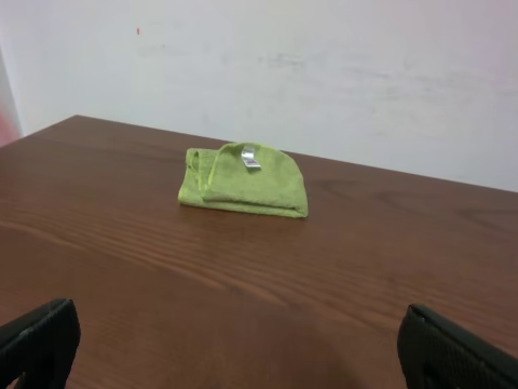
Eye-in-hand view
Query: What is the Euclidean distance from the gripper fingertips to the green cloth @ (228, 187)? Report lengths in millimeters.
Result: 354 millimetres
